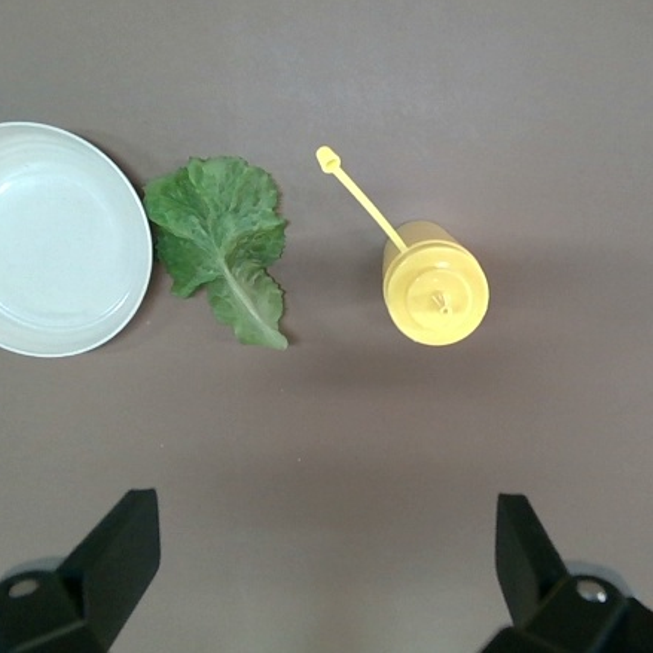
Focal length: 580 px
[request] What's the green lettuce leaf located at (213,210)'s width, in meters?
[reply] I'd say 0.107 m.
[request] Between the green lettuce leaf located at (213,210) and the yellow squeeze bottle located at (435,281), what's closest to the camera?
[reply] The yellow squeeze bottle is nearer the lens.
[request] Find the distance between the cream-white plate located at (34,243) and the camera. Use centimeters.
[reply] The depth is 50.0 cm.
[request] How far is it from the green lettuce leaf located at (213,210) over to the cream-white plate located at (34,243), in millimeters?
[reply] My estimate is 164 mm.
